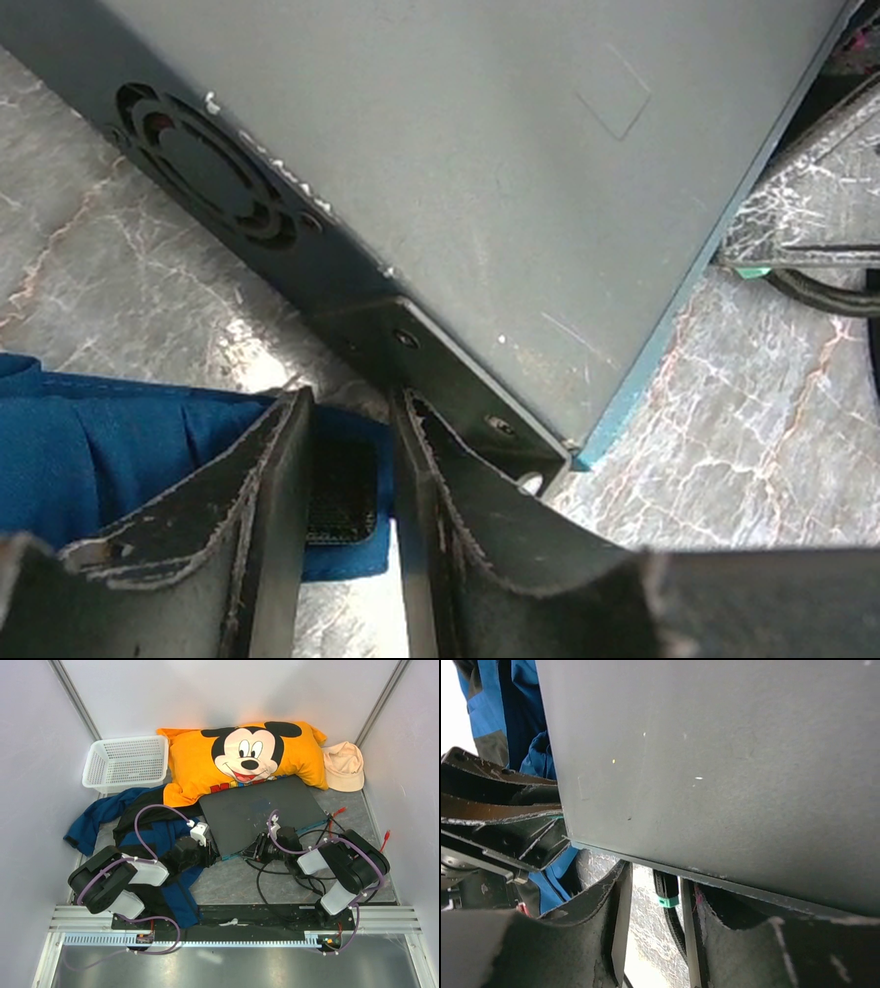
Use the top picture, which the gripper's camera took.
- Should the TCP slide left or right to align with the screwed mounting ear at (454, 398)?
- right
